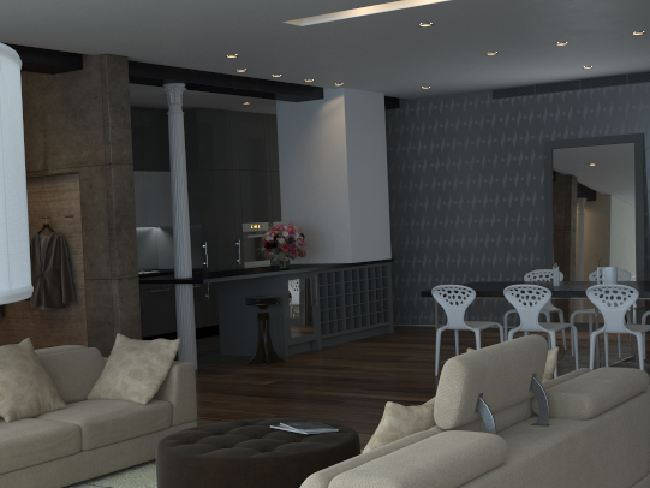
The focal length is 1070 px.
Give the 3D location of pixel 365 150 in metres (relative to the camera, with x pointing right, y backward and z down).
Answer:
(0.49, -12.88, -1.12)

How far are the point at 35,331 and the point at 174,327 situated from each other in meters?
3.33

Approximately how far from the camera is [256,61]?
10176 millimetres

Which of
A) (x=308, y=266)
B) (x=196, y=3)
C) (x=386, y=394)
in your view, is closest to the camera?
(x=196, y=3)

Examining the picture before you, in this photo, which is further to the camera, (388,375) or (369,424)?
(388,375)

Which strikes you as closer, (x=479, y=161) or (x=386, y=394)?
(x=386, y=394)

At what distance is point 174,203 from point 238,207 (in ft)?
12.3

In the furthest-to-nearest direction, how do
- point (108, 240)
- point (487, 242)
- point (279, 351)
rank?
1. point (487, 242)
2. point (279, 351)
3. point (108, 240)

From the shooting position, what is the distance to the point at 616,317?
28.6ft

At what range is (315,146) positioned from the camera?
12.8m

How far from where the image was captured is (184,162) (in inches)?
423

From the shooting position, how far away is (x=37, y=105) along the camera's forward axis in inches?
385

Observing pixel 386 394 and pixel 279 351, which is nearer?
pixel 386 394

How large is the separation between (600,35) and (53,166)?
509cm

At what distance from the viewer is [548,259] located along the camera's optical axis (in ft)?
42.5

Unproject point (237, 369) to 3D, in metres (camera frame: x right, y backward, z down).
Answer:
(-0.88, -10.66, 1.26)

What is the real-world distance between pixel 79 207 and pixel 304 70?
277 centimetres

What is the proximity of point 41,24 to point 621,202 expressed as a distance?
734 centimetres

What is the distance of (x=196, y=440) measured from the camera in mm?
5489

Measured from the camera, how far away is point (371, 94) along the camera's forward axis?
42.7ft

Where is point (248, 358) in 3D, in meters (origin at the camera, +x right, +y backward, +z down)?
(-0.83, -11.48, 1.24)

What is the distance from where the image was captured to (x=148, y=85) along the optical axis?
11.5 metres

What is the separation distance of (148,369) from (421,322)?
25.9 feet
